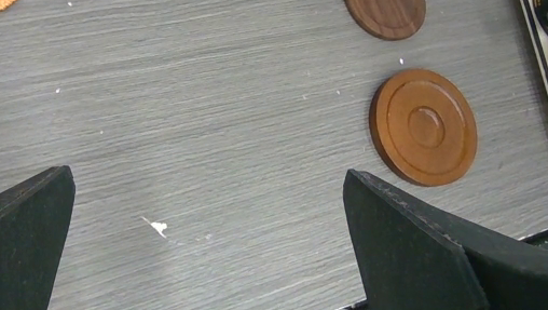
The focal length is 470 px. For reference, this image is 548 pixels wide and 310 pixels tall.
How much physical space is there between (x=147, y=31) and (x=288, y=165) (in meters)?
0.161

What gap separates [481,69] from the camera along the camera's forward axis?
0.496 meters

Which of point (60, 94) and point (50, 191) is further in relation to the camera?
point (60, 94)

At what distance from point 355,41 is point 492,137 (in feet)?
0.551

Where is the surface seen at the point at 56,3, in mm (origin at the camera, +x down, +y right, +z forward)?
(-119, -171, 341)

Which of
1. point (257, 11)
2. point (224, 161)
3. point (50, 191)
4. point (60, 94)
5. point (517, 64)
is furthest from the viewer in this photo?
point (517, 64)

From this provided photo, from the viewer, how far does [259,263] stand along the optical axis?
0.370 m

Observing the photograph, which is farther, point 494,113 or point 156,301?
point 494,113

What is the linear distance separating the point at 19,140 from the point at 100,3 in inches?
5.00

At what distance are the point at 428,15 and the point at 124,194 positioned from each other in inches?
13.74

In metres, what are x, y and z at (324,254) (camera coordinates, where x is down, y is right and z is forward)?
(0.080, 0.039, 0.393)

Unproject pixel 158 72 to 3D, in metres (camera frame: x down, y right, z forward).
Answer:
(-0.066, -0.094, 0.364)

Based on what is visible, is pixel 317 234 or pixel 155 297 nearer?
pixel 155 297

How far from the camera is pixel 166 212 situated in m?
0.349

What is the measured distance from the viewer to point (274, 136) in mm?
394

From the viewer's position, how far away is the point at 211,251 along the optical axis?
1.171 ft

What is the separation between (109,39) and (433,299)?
32.7 centimetres

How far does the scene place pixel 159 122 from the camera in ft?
1.173

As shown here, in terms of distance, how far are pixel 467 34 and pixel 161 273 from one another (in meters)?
0.387

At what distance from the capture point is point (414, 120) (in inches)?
17.41

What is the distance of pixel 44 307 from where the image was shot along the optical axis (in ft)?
0.399

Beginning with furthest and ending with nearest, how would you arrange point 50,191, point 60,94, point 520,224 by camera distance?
point 520,224
point 60,94
point 50,191

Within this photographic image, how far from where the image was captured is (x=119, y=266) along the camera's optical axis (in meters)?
0.329
